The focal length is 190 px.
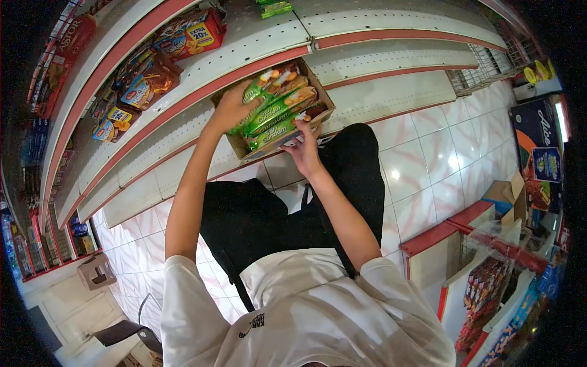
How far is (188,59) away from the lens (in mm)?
285

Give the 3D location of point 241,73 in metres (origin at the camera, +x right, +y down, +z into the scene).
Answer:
(-0.086, -0.204, 0.294)

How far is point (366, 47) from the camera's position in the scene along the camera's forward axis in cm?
45.7

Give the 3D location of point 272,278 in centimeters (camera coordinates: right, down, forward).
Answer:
(-4.1, 23.5, 43.0)

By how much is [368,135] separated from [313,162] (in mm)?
204

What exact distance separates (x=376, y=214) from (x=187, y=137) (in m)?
0.630

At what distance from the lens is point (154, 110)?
0.301 meters

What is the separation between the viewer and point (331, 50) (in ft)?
1.543

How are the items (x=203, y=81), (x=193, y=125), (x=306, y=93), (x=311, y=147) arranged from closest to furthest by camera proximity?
(x=203, y=81) < (x=311, y=147) < (x=306, y=93) < (x=193, y=125)

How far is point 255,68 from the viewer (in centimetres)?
29.3

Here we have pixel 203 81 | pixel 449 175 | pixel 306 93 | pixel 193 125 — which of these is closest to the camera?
pixel 203 81

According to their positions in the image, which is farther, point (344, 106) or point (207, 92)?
point (344, 106)

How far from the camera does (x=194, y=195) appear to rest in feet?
1.012

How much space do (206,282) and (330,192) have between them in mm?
1059

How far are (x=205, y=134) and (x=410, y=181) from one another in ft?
3.337

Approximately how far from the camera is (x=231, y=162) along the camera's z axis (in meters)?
0.851

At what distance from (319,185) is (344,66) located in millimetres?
384

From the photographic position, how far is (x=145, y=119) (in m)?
0.311

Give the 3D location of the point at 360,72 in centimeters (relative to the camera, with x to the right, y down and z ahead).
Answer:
(22.2, -34.7, 47.5)

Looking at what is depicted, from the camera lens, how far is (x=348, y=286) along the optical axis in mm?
300

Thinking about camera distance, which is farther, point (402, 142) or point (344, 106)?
point (402, 142)

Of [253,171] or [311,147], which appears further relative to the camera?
[253,171]

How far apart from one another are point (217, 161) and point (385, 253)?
106.1 cm
